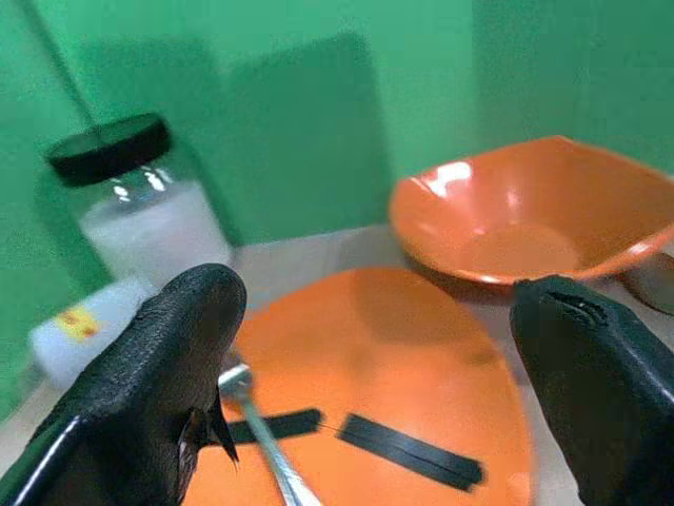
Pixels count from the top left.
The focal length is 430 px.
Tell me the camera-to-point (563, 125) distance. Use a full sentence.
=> Looking through the camera, point (563, 125) is about 36.3 centimeters away.
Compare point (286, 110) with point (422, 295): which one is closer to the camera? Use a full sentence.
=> For point (286, 110) versus point (422, 295), closer to the camera is point (422, 295).
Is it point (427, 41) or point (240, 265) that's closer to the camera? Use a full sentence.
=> For point (427, 41) versus point (240, 265), closer to the camera is point (427, 41).
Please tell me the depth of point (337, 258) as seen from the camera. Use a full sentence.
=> Point (337, 258) sits 38.9 centimeters from the camera.
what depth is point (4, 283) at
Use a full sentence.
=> Measured from the camera, point (4, 283) is 30.7 centimeters away.
